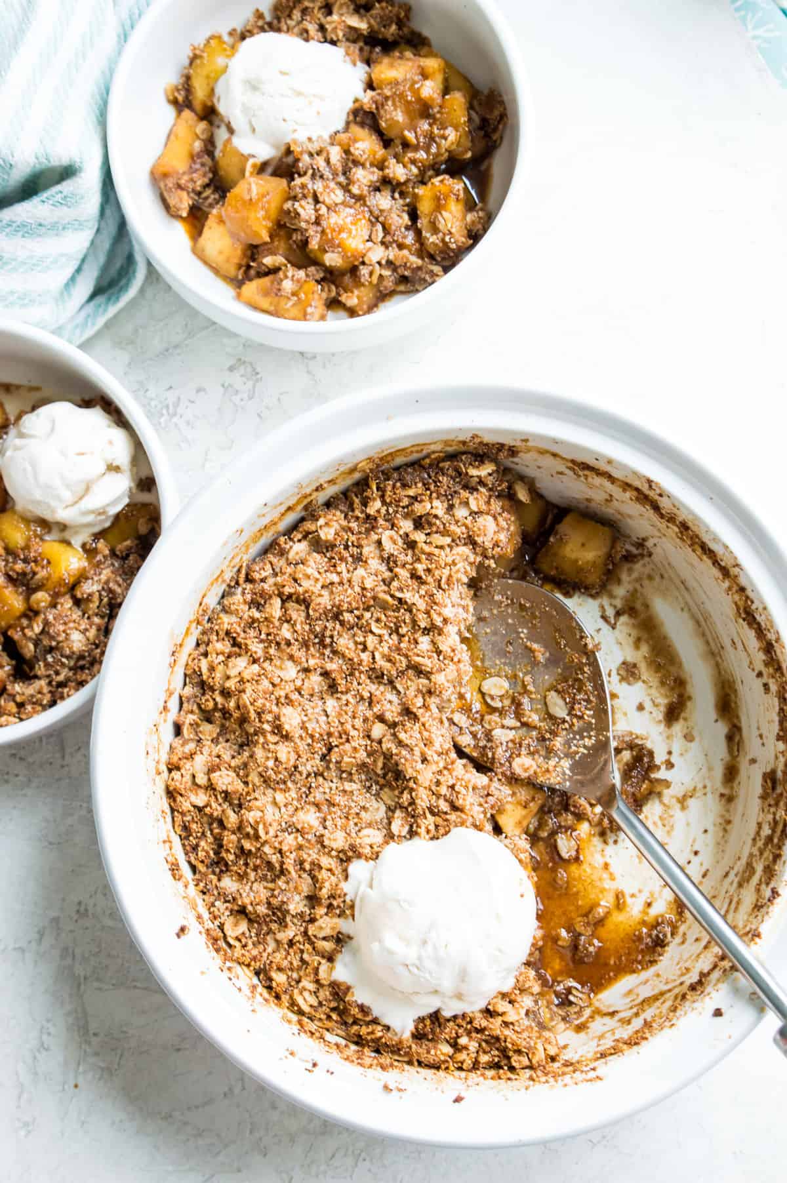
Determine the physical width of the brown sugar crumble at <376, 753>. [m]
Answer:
0.138 metres
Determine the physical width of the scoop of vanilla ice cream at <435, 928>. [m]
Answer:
0.060 metres
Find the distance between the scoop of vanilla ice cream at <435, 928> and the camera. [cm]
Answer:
40.0 centimetres, roughly.
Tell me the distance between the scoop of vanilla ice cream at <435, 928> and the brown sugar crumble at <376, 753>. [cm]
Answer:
Around 5.4 centimetres.
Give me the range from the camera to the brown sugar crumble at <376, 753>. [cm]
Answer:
Somewhere near 41.6 centimetres.
